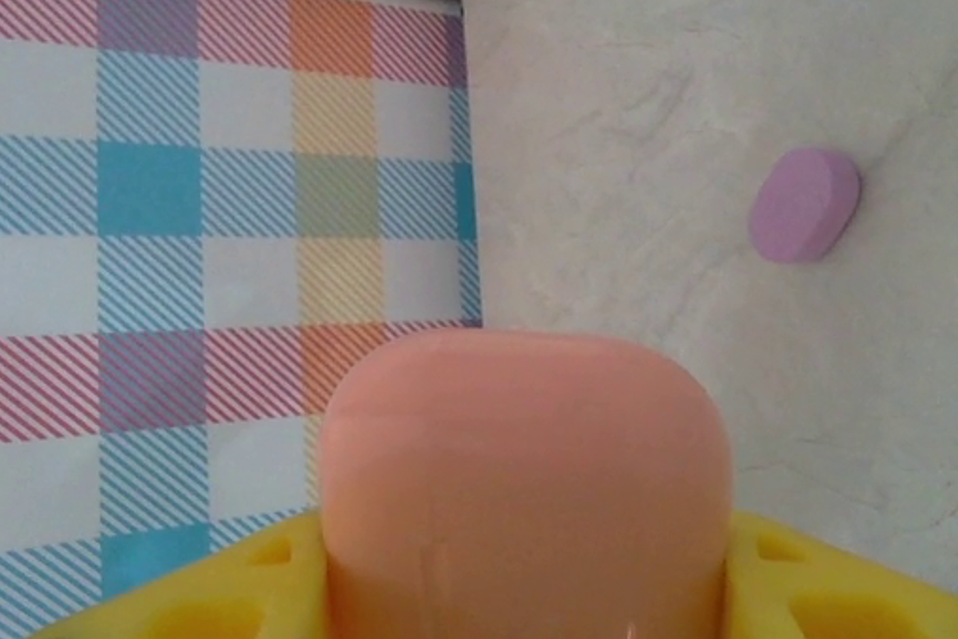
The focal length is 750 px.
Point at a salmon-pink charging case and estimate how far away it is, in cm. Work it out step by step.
Location: (528, 488)
Edge pixels: (324, 530), (726, 530)
Span in pixels = 726 - 324 = 402 px
Real span ≈ 4.2 cm
Distance = focal length × real span / span in pixels = 750 × 4.2 / 402 = 7.8 cm
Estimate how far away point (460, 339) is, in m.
0.081
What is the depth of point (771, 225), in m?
0.369
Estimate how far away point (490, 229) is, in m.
0.714
